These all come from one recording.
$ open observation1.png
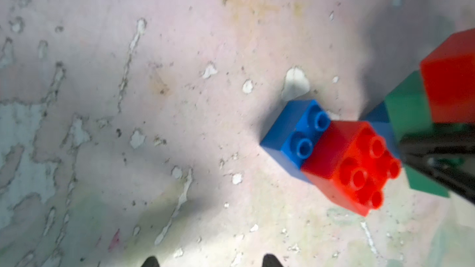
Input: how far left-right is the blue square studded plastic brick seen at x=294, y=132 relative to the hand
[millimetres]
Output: 42 mm to the right, more or less.
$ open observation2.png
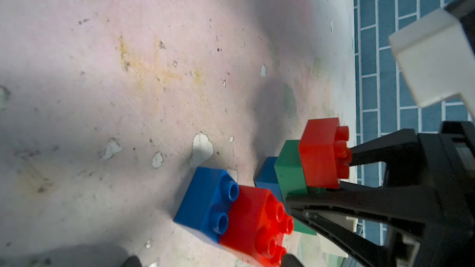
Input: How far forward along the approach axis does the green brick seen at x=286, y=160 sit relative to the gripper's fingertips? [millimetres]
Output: Something like 69 mm.
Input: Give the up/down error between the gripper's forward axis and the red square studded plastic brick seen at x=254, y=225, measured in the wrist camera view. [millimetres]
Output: Just 4 mm up.
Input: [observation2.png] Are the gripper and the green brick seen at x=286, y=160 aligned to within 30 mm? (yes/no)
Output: no
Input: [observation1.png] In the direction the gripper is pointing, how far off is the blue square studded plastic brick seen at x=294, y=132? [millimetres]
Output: 36 mm forward.
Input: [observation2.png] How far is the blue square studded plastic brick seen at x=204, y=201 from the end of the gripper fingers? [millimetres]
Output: 23 mm from the fingertips.
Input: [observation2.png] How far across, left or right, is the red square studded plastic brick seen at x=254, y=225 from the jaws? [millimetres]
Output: Roughly 21 mm to the right for the red square studded plastic brick seen at x=254, y=225.
